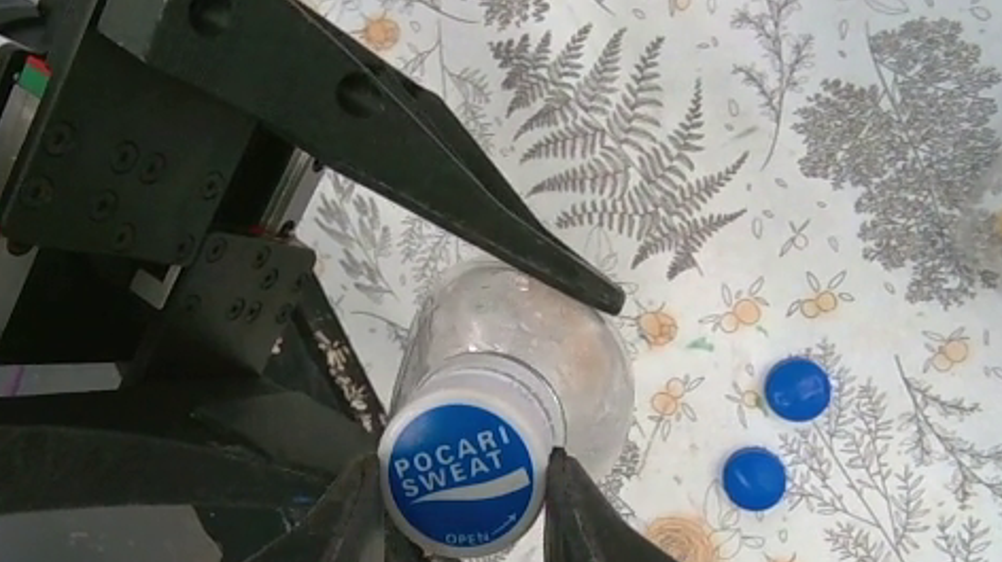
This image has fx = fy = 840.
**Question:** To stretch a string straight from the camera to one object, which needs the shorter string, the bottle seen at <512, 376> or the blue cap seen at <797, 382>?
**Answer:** The bottle.

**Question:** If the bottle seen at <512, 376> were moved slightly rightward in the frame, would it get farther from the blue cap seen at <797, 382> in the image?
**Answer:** No.

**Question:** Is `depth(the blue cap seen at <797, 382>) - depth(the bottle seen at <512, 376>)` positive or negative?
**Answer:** Positive.

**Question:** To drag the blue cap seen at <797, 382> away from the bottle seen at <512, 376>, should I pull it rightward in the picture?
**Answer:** Yes.

